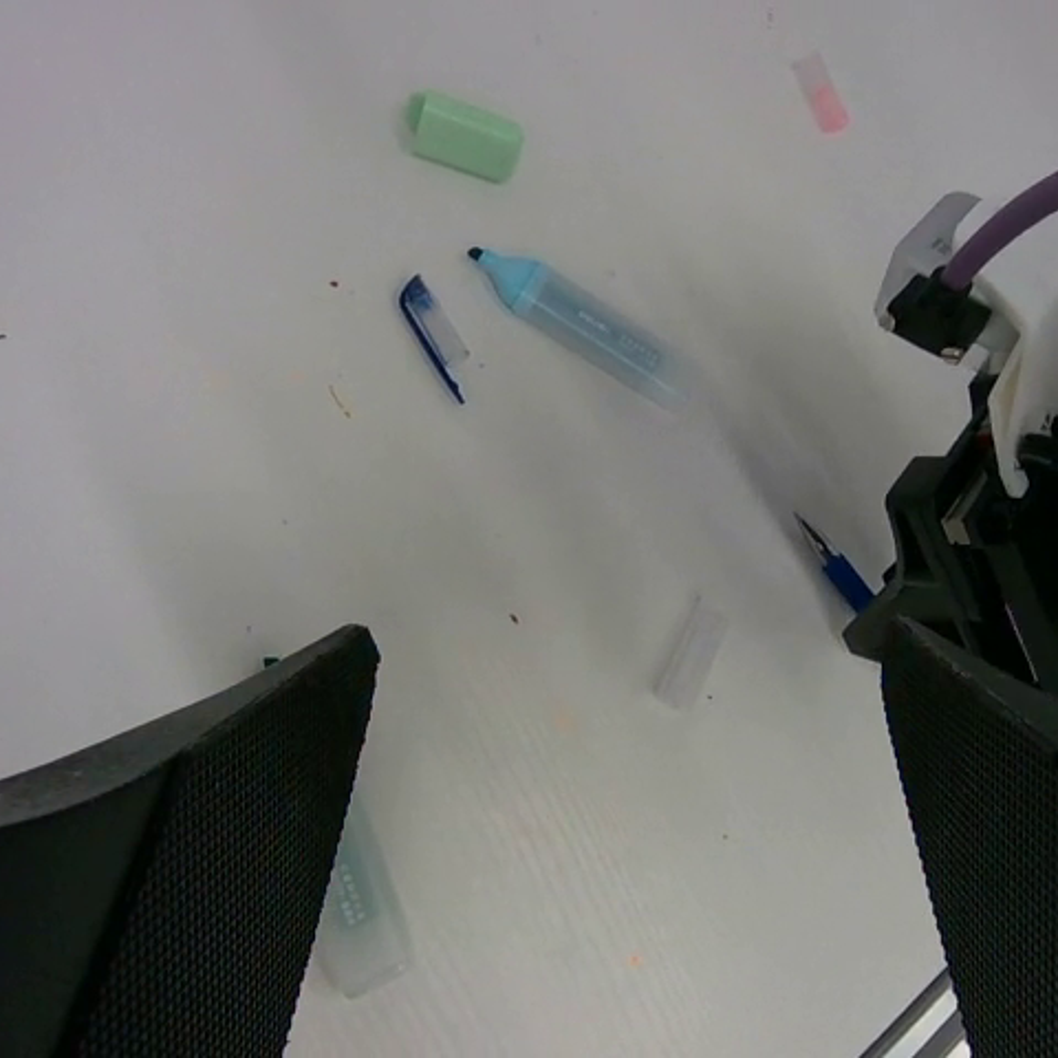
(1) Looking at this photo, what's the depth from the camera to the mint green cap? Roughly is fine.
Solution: 329 mm
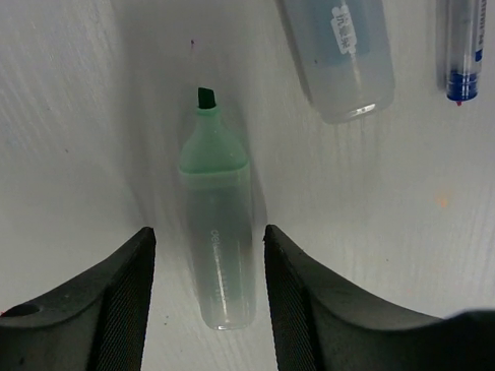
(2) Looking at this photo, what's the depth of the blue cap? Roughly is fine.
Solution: 118 mm
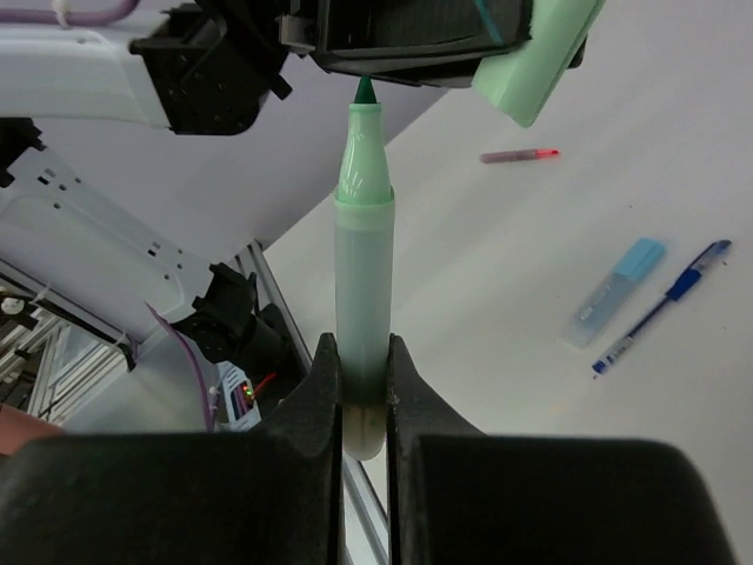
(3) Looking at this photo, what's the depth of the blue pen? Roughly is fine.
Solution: 364 mm
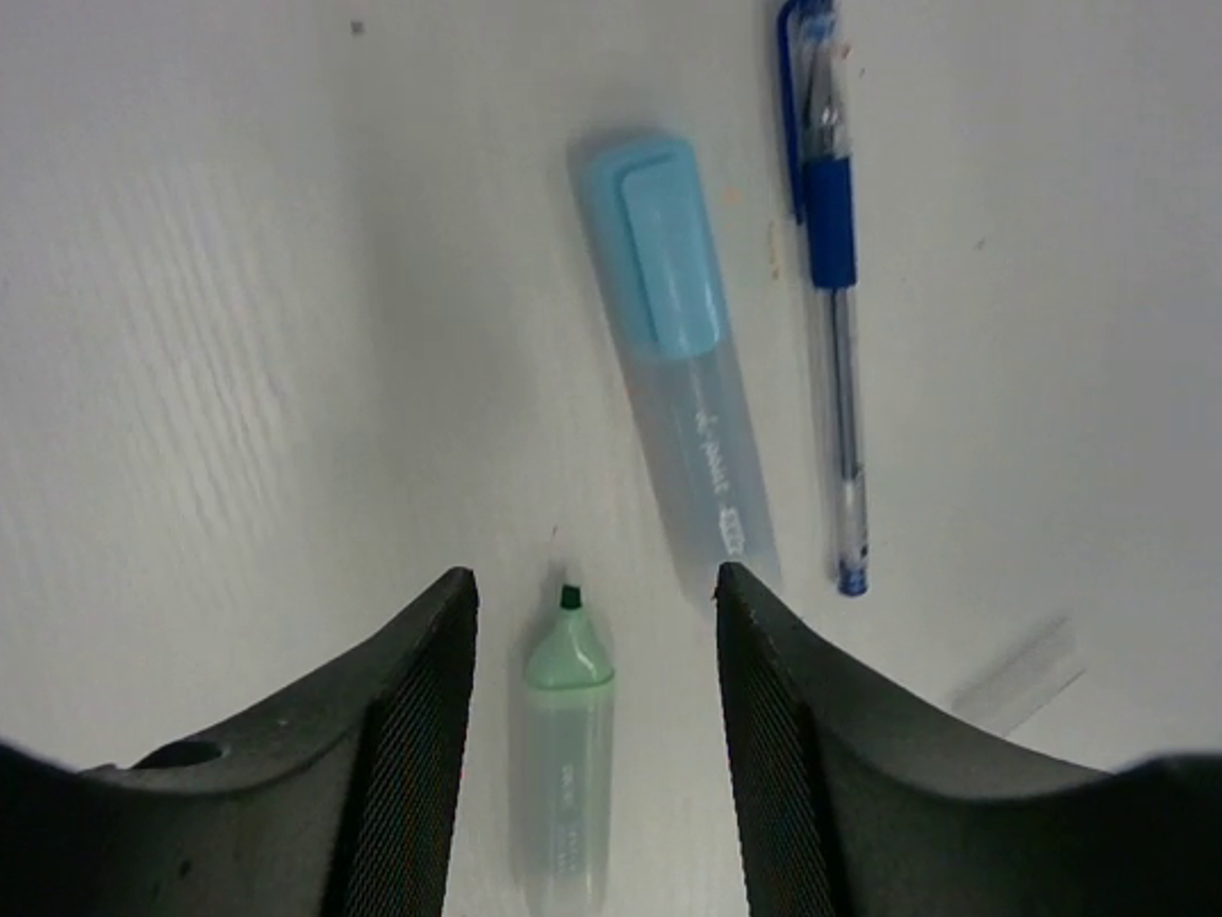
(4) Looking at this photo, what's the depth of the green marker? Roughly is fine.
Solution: 230 mm
